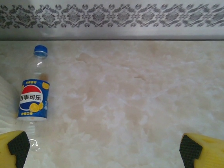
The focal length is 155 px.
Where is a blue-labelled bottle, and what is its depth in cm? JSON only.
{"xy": [33, 99], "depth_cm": 30.3}
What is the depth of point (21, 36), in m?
0.425
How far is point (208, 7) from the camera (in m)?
0.355
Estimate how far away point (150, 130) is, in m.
0.342
